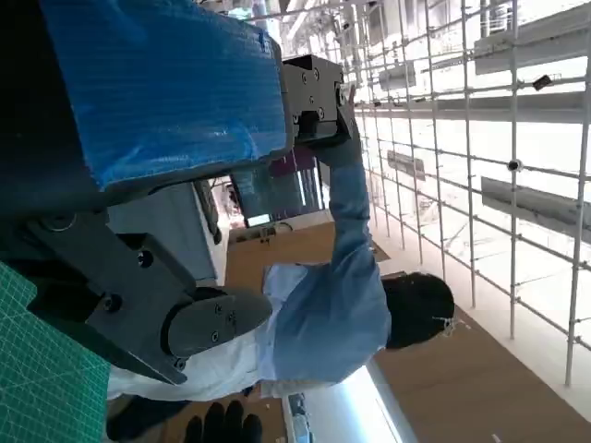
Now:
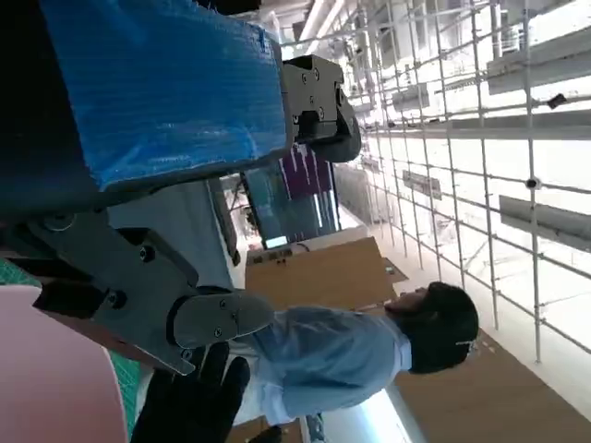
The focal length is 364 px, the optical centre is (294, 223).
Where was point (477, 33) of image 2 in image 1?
[466, 11]
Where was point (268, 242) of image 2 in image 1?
[250, 220]
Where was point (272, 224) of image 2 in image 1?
[255, 202]
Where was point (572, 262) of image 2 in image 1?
[549, 243]
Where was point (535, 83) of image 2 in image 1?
[521, 64]
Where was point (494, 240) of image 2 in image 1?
[474, 221]
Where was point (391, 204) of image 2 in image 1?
[375, 184]
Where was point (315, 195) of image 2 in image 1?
[298, 173]
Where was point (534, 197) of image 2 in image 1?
[515, 179]
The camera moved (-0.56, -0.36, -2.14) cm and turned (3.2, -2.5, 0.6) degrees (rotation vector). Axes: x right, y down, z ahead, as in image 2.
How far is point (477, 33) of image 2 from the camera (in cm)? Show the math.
In image 1: (466, 11)
Lens distortion: small
Corrected for the turn = (466, 11) rotated by (-3.2, 2.5, -0.6) degrees = (478, 31)
Shift in y = 31 − 33 = -2 px, too small to triangulate
Depth ≈ 278.1 cm
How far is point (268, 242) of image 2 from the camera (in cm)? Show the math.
In image 1: (250, 220)
Lens distortion: small
Corrected for the turn = (250, 220) rotated by (-3.2, 2.5, -0.6) degrees = (266, 241)
Shift in x = 266 − 268 = -2 px, too small to triangulate
Depth ≈ 146.3 cm
